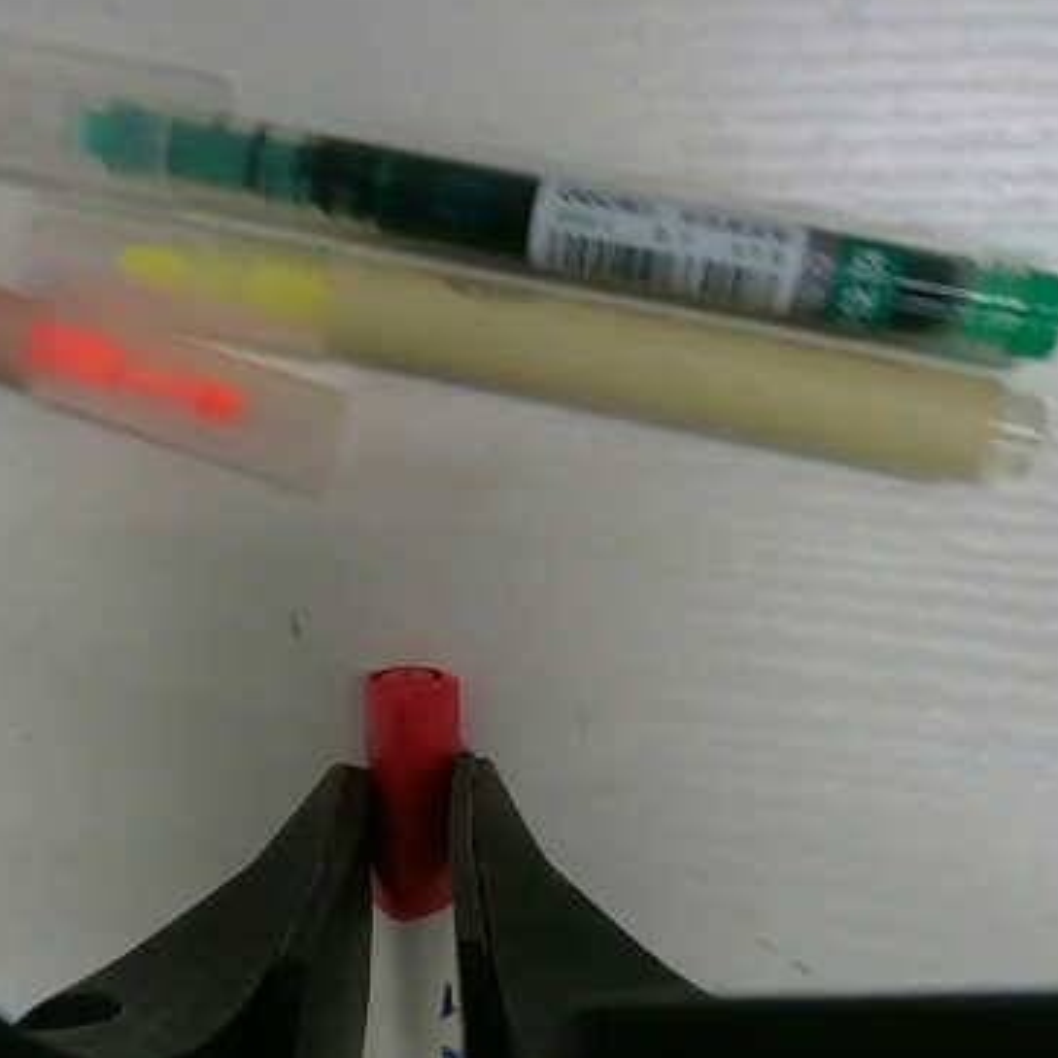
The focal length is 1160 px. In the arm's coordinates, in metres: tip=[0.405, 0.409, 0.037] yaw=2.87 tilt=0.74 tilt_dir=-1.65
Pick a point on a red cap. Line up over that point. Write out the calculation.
Red cap: at (409, 721)
Spot straight below the gripper: (416, 786)
Gap right in the image ≈ 0.000 m
Gap up in the image ≈ 0.009 m
Image right, in the arm's axes = (cos(yaw), sin(yaw)) = (cos(2.87), sin(2.87)) = (-0.963, 0.268)
Image up, in the arm's axes = (-sin(yaw), cos(yaw)) = (-0.268, -0.963)
Move = gap right × image right + gap up × image up = 0.000 × (-0.963, 0.268) + 0.009 × (-0.268, -0.963) = (-0.002, -0.009) m
Goal = tip + move = (0.405, 0.409) + (-0.002, -0.009) = (0.403, 0.400) m
Length of the move = √((-0.002)² + (-0.009)²) = 0.009 m
Lined up before the move (within 0.02 m)? 0.009 < 0.02, so yes
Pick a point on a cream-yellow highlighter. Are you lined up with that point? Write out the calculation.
Cream-yellow highlighter: at (686, 383)
Spot straight below the gripper: (416, 786)
Gap right in the image ≈ 0.034 m
Gap up in the image ≈ 0.050 m
Image right, in the arm's axes = (cos(yaw), sin(yaw)) = (cos(2.87), sin(2.87)) = (-0.963, 0.268)
Image up, in the arm's axes = (-sin(yaw), cos(yaw)) = (-0.268, -0.963)
Move = gap right × image right + gap up × image up = 0.034 × (-0.963, 0.268) + 0.050 × (-0.268, -0.963) = (-0.046, -0.039) m
Goal = tip + move = (0.405, 0.409) + (-0.046, -0.039) = (0.359, 0.370) m
Length of the move = √((-0.046)² + (-0.039)²) = 0.060 m
Lined up (within 0.02 m)? 0.060 ≥ 0.02, so no
